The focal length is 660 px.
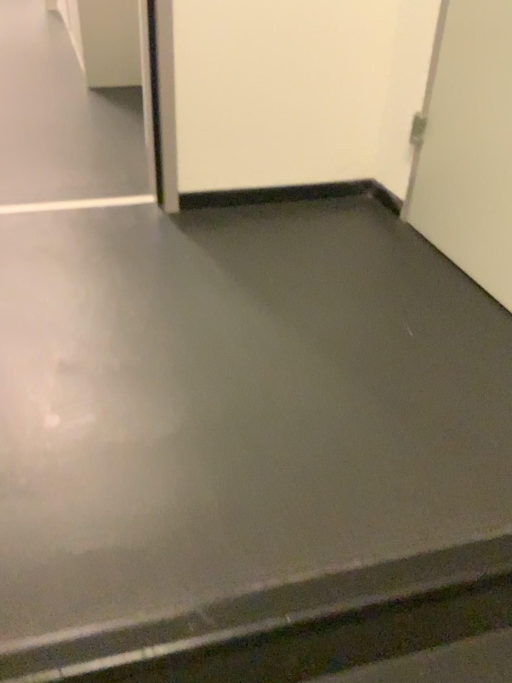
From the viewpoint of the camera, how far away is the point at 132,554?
878 millimetres

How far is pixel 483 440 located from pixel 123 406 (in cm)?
61

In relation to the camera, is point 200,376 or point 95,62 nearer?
point 200,376

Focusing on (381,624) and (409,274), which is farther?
(409,274)

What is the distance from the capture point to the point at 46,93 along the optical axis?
9.12ft

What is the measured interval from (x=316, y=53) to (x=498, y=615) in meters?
1.35

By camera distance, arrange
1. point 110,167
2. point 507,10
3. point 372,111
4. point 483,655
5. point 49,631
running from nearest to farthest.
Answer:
point 49,631 → point 483,655 → point 507,10 → point 372,111 → point 110,167

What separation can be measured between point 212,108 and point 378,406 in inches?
36.9

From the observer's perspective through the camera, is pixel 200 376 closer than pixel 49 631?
No

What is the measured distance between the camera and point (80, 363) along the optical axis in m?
1.22

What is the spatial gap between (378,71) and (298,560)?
53.5 inches

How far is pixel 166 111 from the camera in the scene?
1641 mm

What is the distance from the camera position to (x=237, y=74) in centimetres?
165

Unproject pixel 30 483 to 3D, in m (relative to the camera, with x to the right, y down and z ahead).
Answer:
(-0.33, 0.21, 0.98)

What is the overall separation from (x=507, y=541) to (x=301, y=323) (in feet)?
2.00

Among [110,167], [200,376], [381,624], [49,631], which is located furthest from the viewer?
[110,167]

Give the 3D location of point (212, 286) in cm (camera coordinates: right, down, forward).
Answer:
(-10, -12, 148)

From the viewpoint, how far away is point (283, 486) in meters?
0.99

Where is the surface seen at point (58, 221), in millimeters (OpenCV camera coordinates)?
(-515, -311, 1731)

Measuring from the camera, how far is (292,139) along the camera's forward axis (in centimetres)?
179

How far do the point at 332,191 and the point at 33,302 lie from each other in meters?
0.93

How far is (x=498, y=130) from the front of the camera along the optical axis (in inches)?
53.6

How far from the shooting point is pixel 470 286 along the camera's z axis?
153 cm
